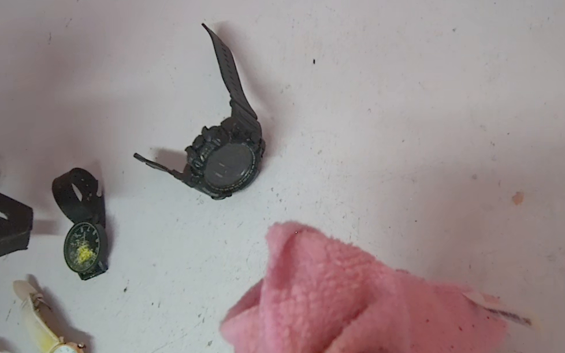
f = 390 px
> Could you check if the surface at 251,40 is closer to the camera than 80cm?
yes
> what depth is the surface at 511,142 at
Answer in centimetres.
The surface at 511,142 sits about 21.9cm away.
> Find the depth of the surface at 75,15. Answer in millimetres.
About 483mm from the camera.
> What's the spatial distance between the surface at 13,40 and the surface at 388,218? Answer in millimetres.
Around 514mm.
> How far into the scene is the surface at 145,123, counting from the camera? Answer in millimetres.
Close to 371mm.
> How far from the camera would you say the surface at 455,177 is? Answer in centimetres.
I'd estimate 22.9cm.
